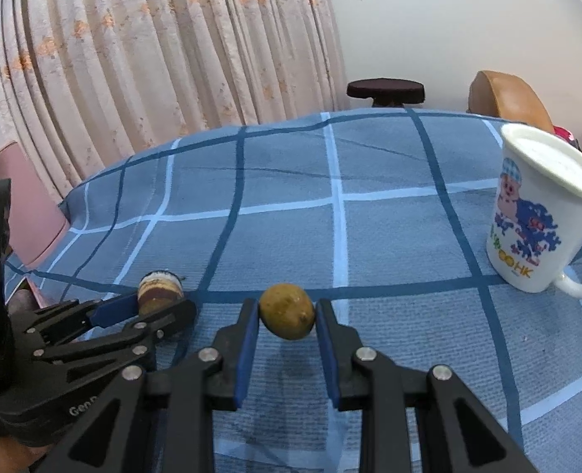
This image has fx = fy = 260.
[INFO] camera proximity the spot at (303, 163) vs the spot at (290, 296): spot at (290, 296)
[INFO] nearer the camera, the spot at (213, 236) or the spot at (468, 284): spot at (468, 284)
[INFO] depth reading for the spot at (111, 271) (millimetres): 227
[INFO] depth at the spot at (201, 159) (millimetres): 297
[INFO] depth of the spot at (176, 215) (millimetres): 275
[INFO] distance the spot at (290, 296) to the spot at (303, 163) (millimetres): 184
